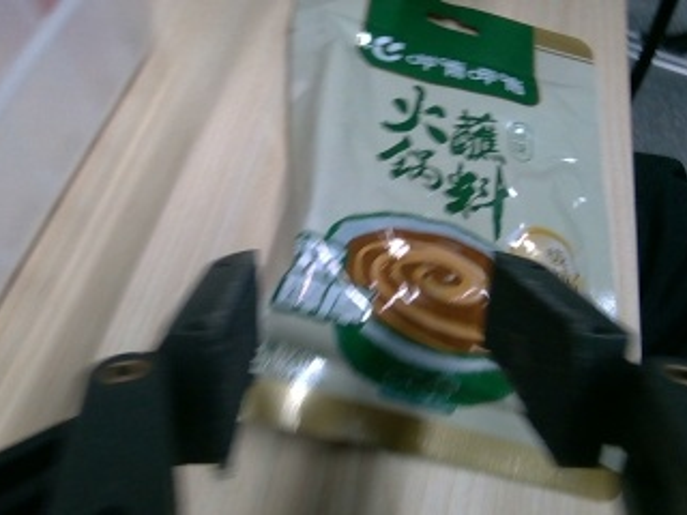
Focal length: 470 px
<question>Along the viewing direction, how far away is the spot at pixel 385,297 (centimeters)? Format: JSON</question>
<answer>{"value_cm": 13.0}</answer>
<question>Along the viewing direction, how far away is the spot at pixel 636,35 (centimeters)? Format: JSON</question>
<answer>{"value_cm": 120.7}</answer>
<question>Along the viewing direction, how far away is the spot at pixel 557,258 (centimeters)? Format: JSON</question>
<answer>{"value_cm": 15.0}</answer>
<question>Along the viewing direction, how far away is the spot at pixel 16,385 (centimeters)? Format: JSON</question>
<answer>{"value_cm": 12.2}</answer>
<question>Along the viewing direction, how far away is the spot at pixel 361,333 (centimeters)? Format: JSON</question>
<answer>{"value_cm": 12.6}</answer>
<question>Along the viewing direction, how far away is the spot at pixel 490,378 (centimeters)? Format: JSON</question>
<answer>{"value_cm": 12.8}</answer>
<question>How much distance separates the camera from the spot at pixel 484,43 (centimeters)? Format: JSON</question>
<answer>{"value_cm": 19.4}</answer>
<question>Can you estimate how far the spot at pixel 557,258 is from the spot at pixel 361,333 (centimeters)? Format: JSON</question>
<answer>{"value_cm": 7.1}</answer>
